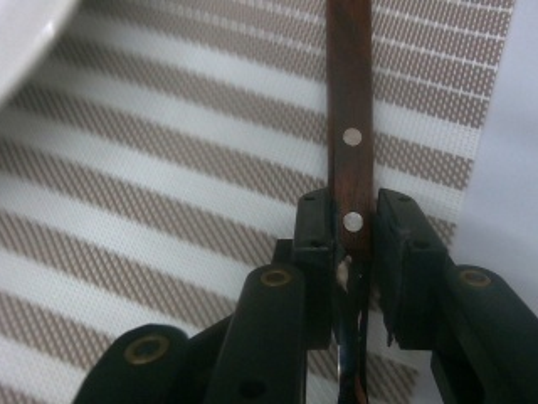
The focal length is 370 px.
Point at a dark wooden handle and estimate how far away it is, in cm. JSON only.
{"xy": [350, 157], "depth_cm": 9.6}
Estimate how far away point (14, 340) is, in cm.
10.9
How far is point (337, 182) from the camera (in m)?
0.094
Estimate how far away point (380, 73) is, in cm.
12.9
